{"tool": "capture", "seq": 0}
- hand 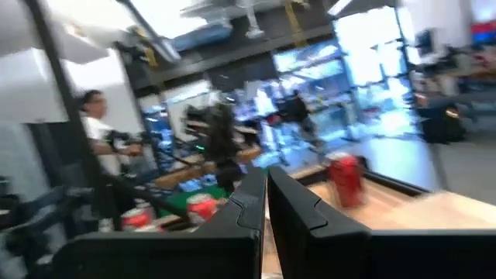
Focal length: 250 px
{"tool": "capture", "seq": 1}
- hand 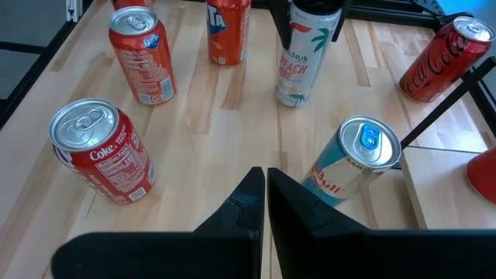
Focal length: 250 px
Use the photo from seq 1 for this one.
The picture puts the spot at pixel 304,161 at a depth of 0.3 m.
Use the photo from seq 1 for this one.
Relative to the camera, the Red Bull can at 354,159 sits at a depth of 0.2 m.
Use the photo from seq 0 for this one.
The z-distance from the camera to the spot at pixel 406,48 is 3.6 m.
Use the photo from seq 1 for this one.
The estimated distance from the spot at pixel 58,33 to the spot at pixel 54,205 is 0.3 m.
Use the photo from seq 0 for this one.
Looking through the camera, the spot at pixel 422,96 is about 3.4 m away.
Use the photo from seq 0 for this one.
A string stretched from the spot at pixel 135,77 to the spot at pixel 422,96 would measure 4.0 m.
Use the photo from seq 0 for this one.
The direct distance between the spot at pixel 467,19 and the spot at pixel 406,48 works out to 0.7 m.
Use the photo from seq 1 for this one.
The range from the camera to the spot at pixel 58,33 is 0.4 m.
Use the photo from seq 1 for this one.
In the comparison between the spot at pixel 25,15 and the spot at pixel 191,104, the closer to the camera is the spot at pixel 191,104.
